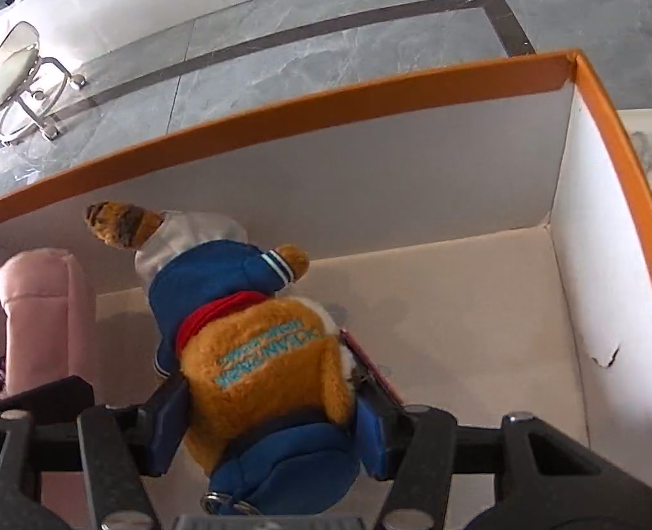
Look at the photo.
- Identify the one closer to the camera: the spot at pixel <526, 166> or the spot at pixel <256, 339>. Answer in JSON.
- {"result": "spot at pixel <256, 339>"}
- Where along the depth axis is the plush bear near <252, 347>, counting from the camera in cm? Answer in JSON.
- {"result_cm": 12.0}
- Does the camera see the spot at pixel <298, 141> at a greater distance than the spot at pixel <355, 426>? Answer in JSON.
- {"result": true}
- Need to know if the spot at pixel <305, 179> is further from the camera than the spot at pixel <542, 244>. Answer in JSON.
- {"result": false}
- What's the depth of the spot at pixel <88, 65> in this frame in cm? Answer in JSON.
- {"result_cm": 125.1}
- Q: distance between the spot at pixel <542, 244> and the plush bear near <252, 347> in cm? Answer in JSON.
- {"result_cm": 16.9}
